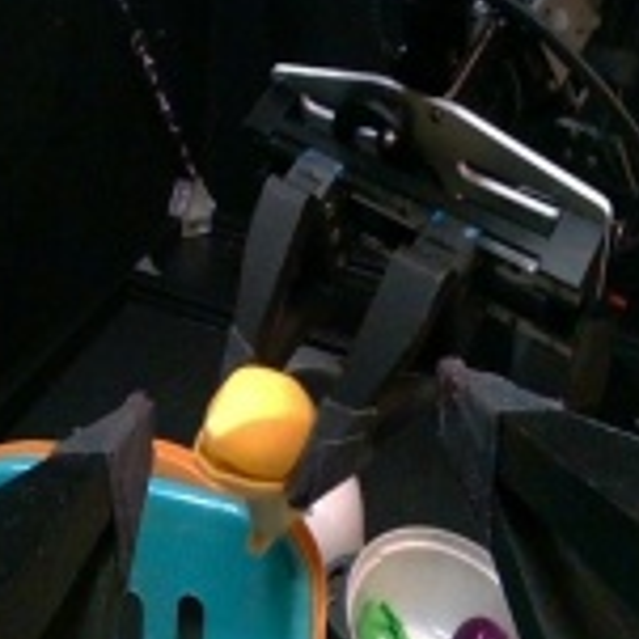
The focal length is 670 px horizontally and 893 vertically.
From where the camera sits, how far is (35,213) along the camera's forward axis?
0.556 m

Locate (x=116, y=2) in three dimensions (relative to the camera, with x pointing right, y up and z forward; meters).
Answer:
(-0.194, 0.227, 0.619)

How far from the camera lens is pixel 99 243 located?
663 mm

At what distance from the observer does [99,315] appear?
65.8 centimetres

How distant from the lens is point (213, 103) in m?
0.839

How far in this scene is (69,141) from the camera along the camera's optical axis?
586 millimetres

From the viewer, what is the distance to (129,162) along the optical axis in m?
0.693

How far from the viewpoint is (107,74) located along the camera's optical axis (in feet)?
2.054

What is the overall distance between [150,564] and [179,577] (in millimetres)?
16

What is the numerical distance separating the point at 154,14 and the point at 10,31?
0.221m

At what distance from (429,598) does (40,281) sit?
1.263 feet

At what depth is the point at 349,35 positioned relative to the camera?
0.781m

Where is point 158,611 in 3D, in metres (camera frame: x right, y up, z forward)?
(-0.082, -0.111, 0.334)

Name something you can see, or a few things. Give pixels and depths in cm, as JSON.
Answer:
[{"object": "white bowl", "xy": [442, 628], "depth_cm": 43.3}, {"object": "basket", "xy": [162, 564], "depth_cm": 32.7}]
